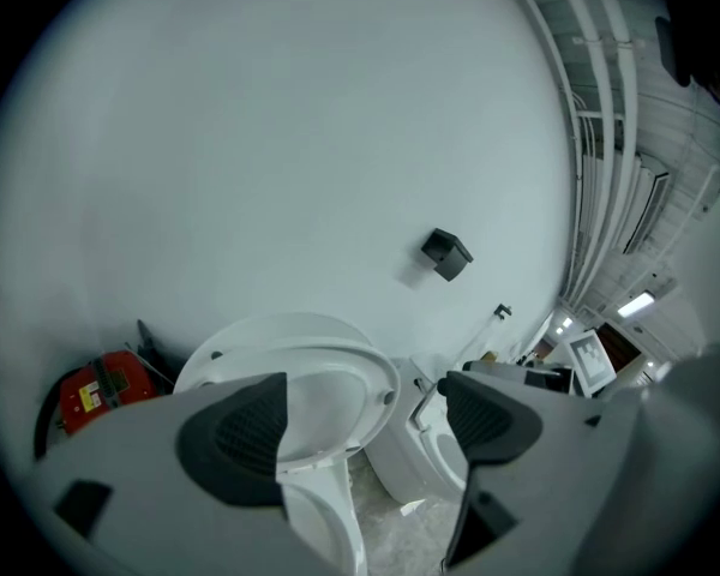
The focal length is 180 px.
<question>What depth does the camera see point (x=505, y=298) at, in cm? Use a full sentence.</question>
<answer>Relative to the camera, point (x=505, y=298) sits at a depth of 122.5 cm.</answer>
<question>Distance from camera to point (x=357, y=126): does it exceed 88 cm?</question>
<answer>no</answer>
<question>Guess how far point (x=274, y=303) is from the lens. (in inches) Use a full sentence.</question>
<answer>The camera is separated from point (x=274, y=303) by 20.6 in.</answer>
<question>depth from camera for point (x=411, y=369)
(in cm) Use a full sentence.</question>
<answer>Point (x=411, y=369) lies at roughly 74.9 cm from the camera.</answer>
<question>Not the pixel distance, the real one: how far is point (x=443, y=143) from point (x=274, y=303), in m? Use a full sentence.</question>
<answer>The distance of point (x=443, y=143) from point (x=274, y=303) is about 0.723 m.</answer>
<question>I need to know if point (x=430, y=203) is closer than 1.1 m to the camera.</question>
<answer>yes</answer>
